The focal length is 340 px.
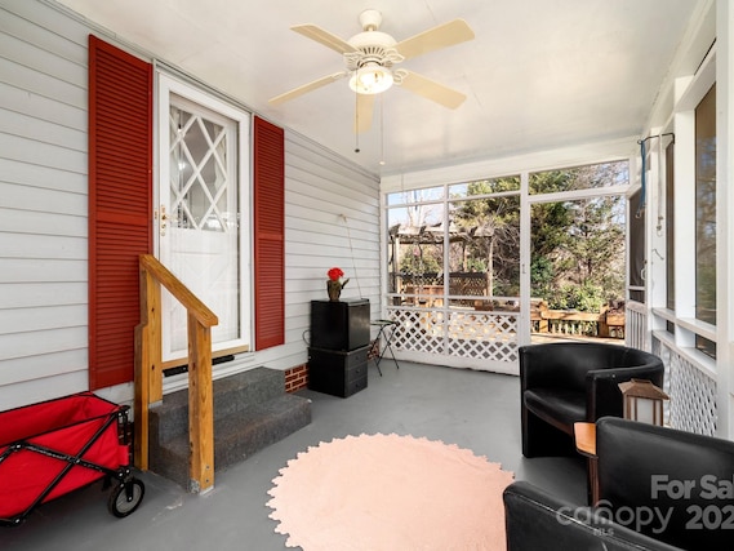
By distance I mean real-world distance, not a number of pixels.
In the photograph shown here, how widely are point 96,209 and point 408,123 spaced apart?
115 inches

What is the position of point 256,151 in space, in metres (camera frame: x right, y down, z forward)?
(-1.11, -1.25, 3.49)

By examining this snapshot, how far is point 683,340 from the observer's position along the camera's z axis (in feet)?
8.10

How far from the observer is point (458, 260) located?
206 inches

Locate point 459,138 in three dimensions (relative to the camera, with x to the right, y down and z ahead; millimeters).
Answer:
(1139, -1672, 4199)

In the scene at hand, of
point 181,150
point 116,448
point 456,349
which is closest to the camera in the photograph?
point 116,448

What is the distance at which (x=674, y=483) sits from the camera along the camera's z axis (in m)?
1.10

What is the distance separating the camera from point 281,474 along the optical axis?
2340 millimetres

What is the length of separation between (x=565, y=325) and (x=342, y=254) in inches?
147

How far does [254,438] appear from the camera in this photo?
2616 millimetres

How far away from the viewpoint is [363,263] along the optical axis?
523 cm

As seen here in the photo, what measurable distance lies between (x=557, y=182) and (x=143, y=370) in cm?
490

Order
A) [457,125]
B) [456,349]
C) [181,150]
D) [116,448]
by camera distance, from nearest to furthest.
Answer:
[116,448], [181,150], [457,125], [456,349]

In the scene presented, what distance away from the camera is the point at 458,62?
8.69 ft

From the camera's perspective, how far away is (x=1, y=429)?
1866mm

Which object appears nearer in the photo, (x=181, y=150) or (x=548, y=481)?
(x=548, y=481)

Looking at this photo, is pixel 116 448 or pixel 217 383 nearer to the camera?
pixel 116 448

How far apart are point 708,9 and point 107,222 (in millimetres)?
3858

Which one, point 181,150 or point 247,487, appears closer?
point 247,487

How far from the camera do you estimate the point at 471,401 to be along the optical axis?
366 centimetres

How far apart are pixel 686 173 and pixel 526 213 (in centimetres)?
210

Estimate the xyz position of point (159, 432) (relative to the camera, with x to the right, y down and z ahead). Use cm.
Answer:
(-141, 107, 236)

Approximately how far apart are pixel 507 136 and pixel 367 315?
2.74m
